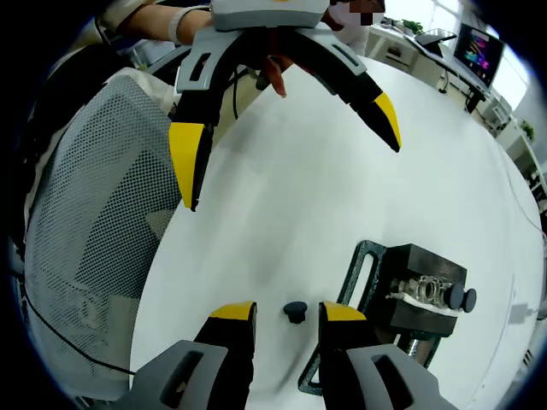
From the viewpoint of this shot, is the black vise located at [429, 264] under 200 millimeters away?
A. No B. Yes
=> B.
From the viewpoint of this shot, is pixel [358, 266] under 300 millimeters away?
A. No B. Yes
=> B.
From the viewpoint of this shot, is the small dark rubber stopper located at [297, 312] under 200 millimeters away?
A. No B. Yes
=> B.
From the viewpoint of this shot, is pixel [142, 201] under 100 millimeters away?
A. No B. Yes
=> A.
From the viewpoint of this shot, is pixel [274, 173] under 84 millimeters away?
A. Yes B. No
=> B.
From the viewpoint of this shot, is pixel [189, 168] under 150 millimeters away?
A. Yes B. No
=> A.
